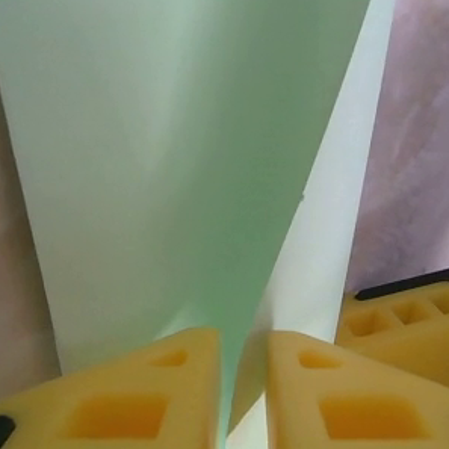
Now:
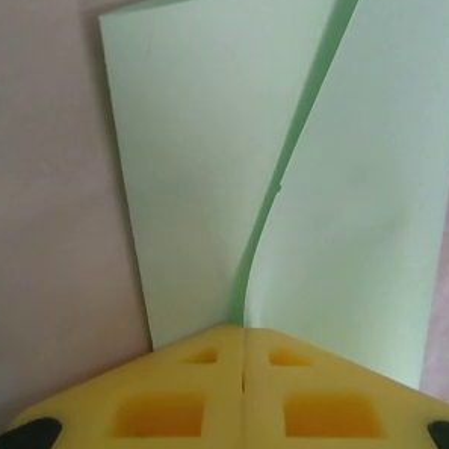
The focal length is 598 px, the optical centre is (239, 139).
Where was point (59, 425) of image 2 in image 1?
on the gripper
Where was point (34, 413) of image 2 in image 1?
on the gripper
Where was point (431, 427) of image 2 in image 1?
on the gripper
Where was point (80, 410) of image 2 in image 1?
on the gripper
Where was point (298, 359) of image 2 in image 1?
on the gripper
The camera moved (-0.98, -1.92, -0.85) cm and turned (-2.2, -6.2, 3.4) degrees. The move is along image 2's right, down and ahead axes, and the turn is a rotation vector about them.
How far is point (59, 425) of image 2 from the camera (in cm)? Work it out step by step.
In image 1: it moves with the camera, so can't triangulate
Depth: about 6.3 cm
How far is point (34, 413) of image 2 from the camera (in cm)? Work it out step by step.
In image 1: it moves with the camera, so can't triangulate
Depth: about 6.6 cm
